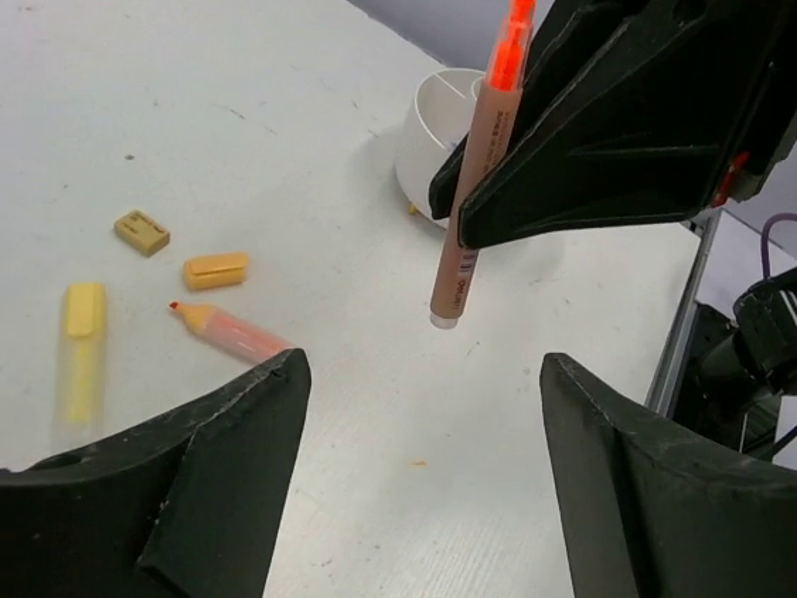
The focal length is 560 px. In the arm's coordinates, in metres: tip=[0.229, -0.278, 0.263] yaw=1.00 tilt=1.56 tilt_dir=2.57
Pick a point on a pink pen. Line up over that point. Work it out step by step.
Pink pen: pixel (237, 337)
Going straight down, the gripper lands at: (296, 573)
Offset right in the image ~ -0.069 m
Offset up in the image ~ 0.144 m
Image right, in the arm's axes = (cos(yaw), sin(yaw)) = (cos(1.00), sin(1.00)) = (0.540, 0.841)
Image up, in the arm's axes = (-sin(yaw), cos(yaw)) = (-0.841, 0.540)
Move = offset right * image right + offset up * image up = -0.069 * (0.540, 0.841) + 0.144 * (-0.841, 0.540) = (-0.158, 0.020) m
Target = tip + move = (0.229, -0.278) + (-0.158, 0.020) = (0.071, -0.258) m
Distance to move = sqrt((-0.158)**2 + 0.020**2) = 0.159 m
Lined up before the move (within 0.02 m)? 0.159 >= 0.02, so no
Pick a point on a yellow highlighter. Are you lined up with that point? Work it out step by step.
Yellow highlighter: pixel (82, 342)
Going straight down, the gripper lands at: (296, 573)
Offset right in the image ~ -0.158 m
Offset up in the image ~ 0.117 m
Image right, in the arm's axes = (cos(yaw), sin(yaw)) = (cos(1.00), sin(1.00)) = (0.540, 0.841)
Image up, in the arm's axes = (-sin(yaw), cos(yaw)) = (-0.841, 0.540)
Move = offset right * image right + offset up * image up = -0.158 * (0.540, 0.841) + 0.117 * (-0.841, 0.540) = (-0.184, -0.070) m
Target = tip + move = (0.229, -0.278) + (-0.184, -0.070) = (0.045, -0.348) m
Distance to move = sqrt((-0.184)**2 + (-0.070)**2) = 0.197 m
Lined up (within 0.02 m)? 0.197 >= 0.02, so no
